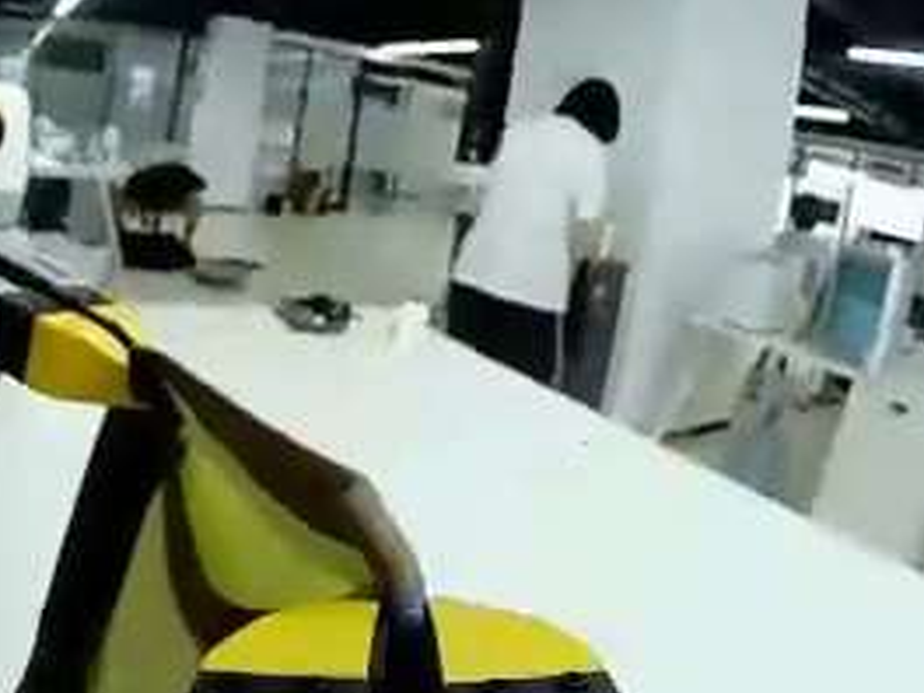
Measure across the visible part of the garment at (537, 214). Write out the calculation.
Physical size ≈ 59.7 cm
Endpoints: (506, 298), (572, 125)
Apparent size = √((572 − 506)² + (298 − 125)²) = 185 px
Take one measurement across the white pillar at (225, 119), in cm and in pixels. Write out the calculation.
Physical size ≈ 142.4 cm
Endpoints: (218, 203), (234, 18)
Apparent size = √((234 − 218)² + (203 − 18)²) = 186 px
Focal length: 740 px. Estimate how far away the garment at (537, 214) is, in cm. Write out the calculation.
Distance = focal length × physical size / apparent size = 740 × 59.7 / 185 = 238.8 cm
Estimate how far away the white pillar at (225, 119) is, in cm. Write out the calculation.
Distance = focal length × physical size / apparent size = 740 × 142.4 / 186 = 566.5 cm
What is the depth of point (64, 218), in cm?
526.7
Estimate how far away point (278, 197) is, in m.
5.47
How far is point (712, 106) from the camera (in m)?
2.90
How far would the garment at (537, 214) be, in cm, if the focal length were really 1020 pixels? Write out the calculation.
Distance = focal length × physical size / apparent size = 1020 × 59.7 / 185 = 329.2 cm
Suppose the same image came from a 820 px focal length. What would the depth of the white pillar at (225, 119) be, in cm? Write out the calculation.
Distance = focal length × physical size / apparent size = 820 × 142.4 / 186 = 627.8 cm
